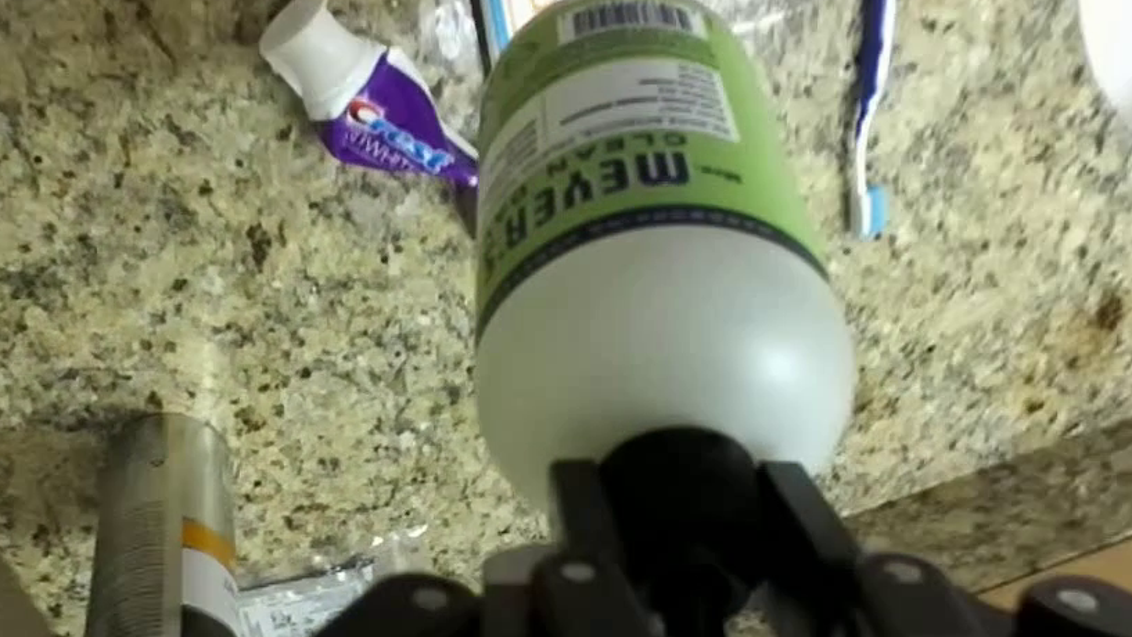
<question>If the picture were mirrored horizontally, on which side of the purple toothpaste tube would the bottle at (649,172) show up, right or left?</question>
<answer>left</answer>
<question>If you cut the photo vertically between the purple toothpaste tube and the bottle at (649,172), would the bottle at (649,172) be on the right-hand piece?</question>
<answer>yes</answer>
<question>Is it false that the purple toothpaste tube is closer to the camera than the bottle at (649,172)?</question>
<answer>yes</answer>
